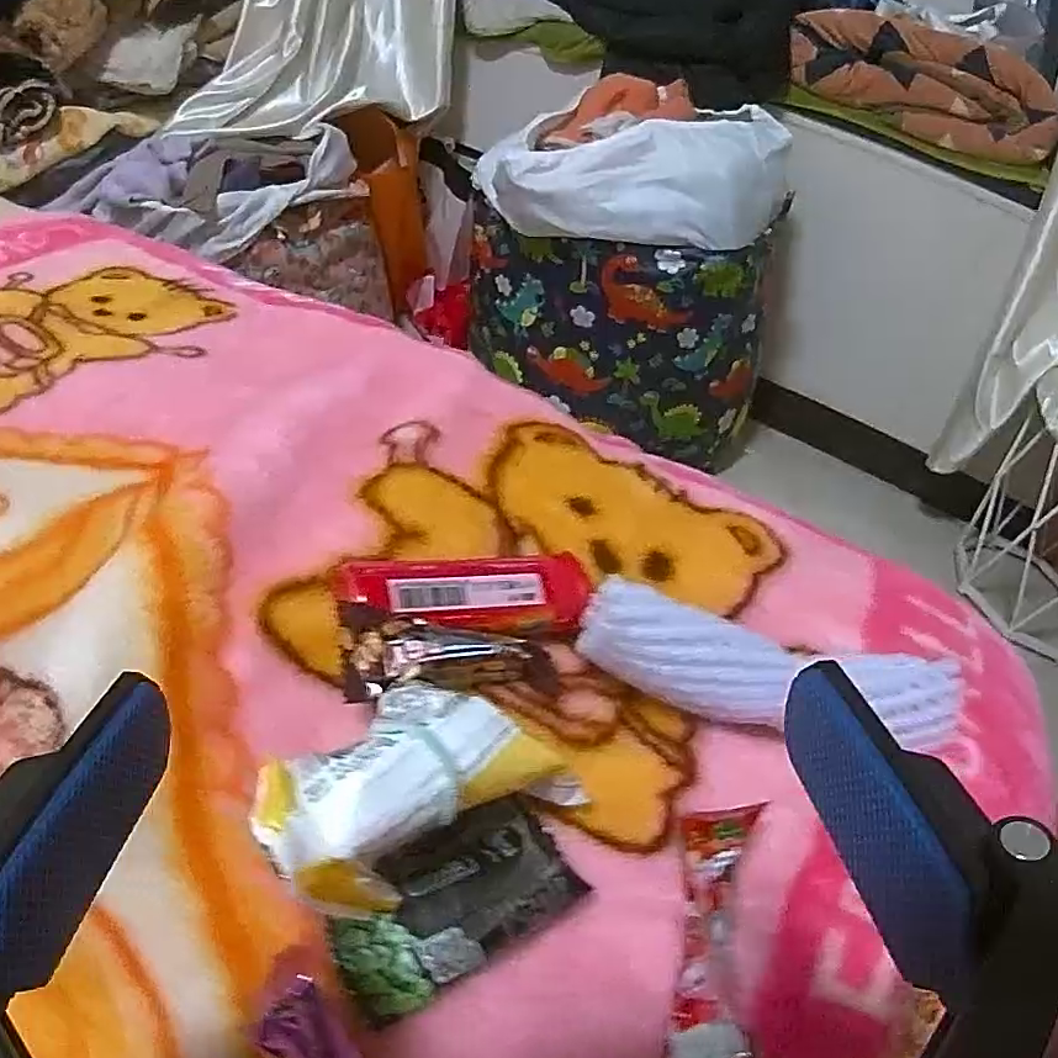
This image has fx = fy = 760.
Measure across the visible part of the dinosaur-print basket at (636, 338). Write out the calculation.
Real span ≈ 50.3 cm
Edge pixels: (470, 319), (760, 351)
Span in pixels = √((760 - 470)² + (351 - 319)²) = 292 px
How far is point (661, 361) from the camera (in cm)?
113.7
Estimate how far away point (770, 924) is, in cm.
19.3
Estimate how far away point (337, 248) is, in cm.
132.1
